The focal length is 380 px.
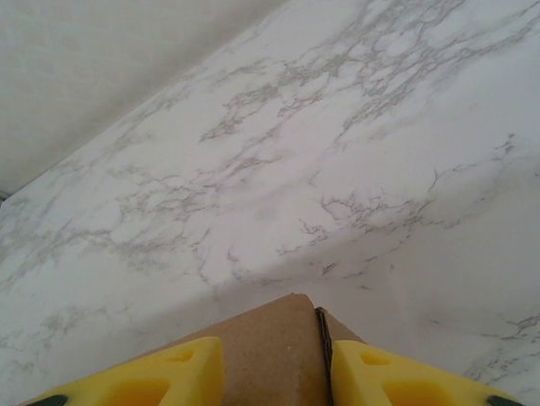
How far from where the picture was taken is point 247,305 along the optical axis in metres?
0.318

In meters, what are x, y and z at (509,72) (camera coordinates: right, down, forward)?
(0.180, -0.098, 0.283)

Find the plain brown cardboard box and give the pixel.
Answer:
[271, 385]

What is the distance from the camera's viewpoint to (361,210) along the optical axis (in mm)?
300

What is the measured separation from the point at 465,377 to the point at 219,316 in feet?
0.642

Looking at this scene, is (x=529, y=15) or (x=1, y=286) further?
(x=1, y=286)

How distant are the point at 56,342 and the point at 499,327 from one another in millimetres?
462

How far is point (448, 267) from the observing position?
0.795ft

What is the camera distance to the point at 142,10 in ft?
1.765

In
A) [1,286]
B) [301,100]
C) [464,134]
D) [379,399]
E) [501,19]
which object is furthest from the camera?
[1,286]

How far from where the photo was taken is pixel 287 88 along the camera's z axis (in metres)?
0.427

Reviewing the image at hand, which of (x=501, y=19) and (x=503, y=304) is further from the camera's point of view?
(x=501, y=19)

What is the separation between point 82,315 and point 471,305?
412 mm

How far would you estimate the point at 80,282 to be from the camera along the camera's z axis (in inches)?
19.00

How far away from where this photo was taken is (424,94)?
318mm

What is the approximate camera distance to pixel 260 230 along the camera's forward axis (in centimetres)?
35.0

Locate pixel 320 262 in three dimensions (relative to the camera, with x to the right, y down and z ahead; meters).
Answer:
(0.040, 0.047, 0.298)

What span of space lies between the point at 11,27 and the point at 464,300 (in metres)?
0.652
